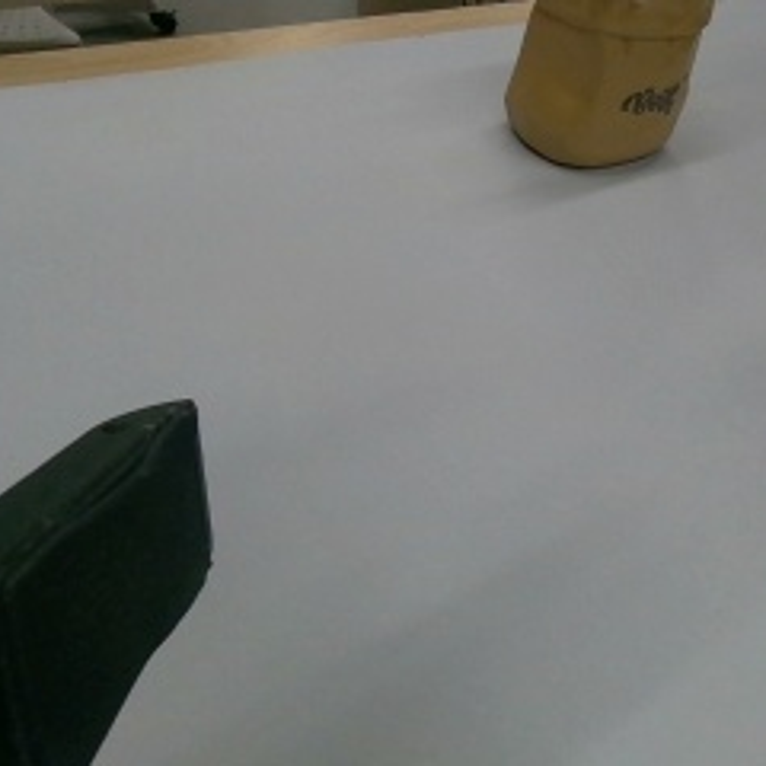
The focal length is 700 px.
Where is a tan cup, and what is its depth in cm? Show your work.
Location: (595, 94)
Edges: (512, 82), (687, 82)
Size in pixels = 687 - 512 = 175 px
Actual size ~ 7.9 cm
Depth = focal length * actual size / size in pixels = 700 * 7.9 / 175 = 31.6 cm
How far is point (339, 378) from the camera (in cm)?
21.3
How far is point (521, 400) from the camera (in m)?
0.215
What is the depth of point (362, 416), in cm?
20.3
